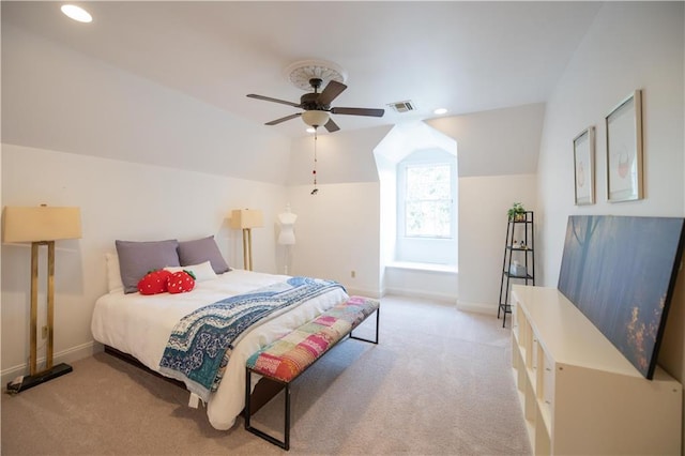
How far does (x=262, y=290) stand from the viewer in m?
2.88

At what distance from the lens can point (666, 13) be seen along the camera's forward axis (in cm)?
131

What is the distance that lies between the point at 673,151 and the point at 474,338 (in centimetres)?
254

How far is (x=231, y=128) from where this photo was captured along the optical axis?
3785mm

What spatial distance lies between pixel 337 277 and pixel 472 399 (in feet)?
10.4

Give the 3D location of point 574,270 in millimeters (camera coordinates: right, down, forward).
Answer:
(1673, 305, 2080)

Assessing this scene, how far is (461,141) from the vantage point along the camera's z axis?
3883mm

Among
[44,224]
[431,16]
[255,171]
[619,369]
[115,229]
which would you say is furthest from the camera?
[255,171]

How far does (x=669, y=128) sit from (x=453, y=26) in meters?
1.35

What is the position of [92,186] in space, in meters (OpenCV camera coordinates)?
(-2.47, -0.41, 2.85)

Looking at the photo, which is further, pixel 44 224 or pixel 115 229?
pixel 115 229

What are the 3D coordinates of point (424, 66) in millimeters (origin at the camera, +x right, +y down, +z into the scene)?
(705, -1387, 2480)

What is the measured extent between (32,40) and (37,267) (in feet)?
5.73

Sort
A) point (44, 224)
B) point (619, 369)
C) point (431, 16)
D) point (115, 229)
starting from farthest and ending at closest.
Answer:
1. point (115, 229)
2. point (44, 224)
3. point (431, 16)
4. point (619, 369)

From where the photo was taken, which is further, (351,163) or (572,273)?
(351,163)

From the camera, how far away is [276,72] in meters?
2.57

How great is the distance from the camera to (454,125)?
382 centimetres

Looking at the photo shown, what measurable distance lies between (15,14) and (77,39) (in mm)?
310

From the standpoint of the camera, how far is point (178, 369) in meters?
1.94

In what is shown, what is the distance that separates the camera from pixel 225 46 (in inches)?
86.2

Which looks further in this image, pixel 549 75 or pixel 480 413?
pixel 549 75

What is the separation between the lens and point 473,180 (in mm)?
4098

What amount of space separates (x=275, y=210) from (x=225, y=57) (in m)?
3.13
